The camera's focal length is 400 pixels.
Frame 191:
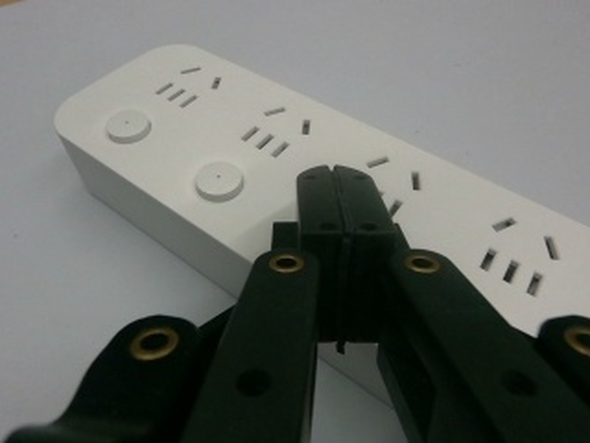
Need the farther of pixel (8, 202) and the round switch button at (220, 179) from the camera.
pixel (8, 202)
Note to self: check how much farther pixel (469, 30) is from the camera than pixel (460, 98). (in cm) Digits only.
3.9
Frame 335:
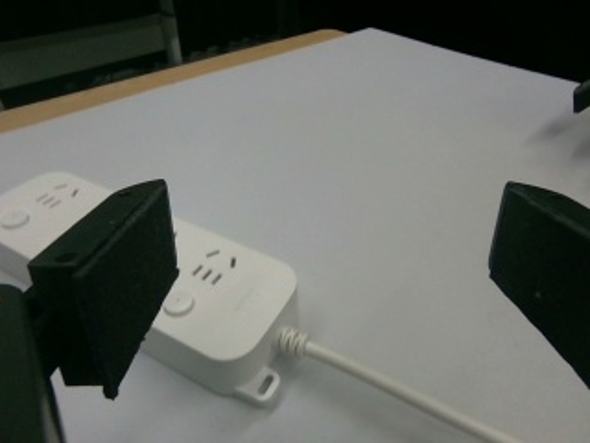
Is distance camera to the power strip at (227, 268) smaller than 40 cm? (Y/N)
Y
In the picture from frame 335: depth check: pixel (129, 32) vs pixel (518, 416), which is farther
pixel (129, 32)
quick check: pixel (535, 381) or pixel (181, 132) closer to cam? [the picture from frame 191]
pixel (535, 381)
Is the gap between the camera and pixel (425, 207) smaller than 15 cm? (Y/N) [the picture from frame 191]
Y
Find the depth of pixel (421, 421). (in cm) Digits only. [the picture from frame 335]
18.8
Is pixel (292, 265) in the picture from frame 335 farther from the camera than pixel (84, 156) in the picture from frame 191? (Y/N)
Y
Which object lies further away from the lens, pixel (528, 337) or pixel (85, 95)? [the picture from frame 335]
pixel (85, 95)
